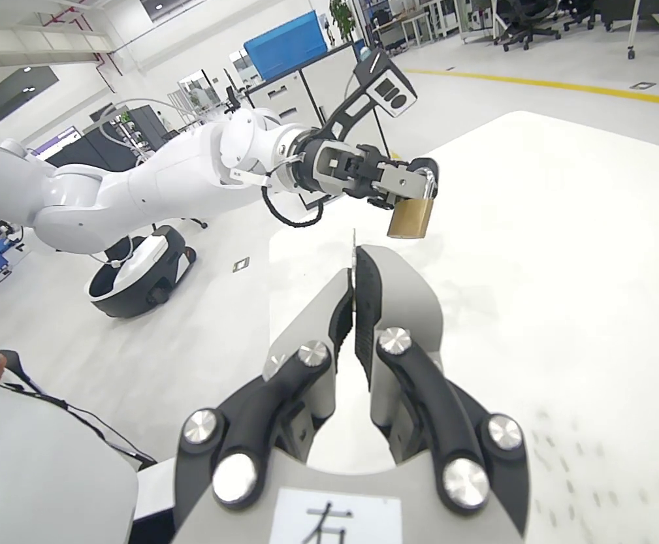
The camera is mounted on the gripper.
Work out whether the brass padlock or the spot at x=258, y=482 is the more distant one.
The brass padlock

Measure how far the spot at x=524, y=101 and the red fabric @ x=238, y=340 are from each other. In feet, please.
No red fabric in view, so I can't say.

